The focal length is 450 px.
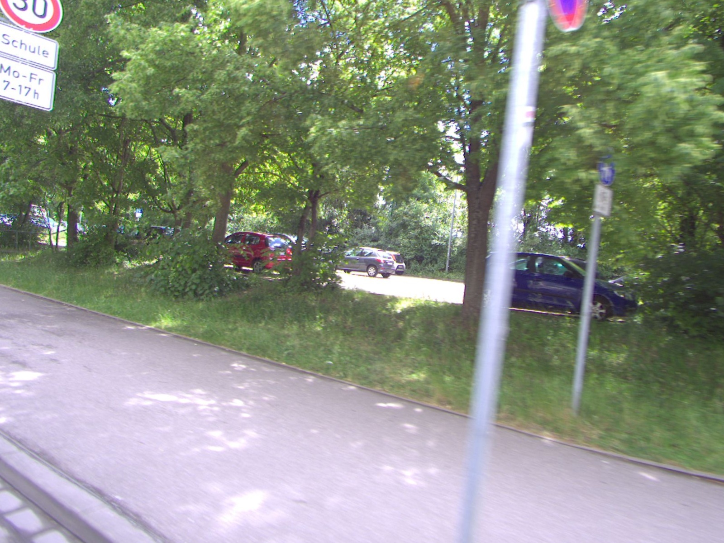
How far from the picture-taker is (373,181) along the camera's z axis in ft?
24.5

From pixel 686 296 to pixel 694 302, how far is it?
2.35 feet

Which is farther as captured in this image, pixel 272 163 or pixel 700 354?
pixel 272 163

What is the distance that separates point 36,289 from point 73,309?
2.50m

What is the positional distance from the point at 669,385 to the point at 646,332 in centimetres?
219

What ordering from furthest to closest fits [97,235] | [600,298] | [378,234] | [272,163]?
[378,234], [97,235], [600,298], [272,163]

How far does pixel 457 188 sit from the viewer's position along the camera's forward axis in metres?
8.64

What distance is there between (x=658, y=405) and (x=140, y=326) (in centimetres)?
808

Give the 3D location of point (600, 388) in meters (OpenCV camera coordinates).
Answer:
(3.33, 1.57, 6.12)

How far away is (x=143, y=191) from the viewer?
562 inches

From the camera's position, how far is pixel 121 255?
658 inches

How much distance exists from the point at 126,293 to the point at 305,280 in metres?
4.54

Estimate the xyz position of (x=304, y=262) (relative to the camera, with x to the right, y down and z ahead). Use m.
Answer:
(-1.45, -0.22, 11.40)

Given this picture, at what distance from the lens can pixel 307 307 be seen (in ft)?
34.9

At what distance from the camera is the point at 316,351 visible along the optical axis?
6947 millimetres

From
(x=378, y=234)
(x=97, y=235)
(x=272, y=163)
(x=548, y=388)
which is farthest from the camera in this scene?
(x=378, y=234)

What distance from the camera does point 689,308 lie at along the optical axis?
7978mm

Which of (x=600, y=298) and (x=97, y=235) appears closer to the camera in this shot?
(x=600, y=298)

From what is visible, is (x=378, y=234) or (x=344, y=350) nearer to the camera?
(x=344, y=350)

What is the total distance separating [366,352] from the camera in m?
7.48

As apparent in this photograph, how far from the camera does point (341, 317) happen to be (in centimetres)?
965

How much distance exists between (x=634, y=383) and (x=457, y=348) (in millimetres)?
2735

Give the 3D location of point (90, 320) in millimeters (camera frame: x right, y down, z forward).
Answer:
(-4884, 851, 8141)
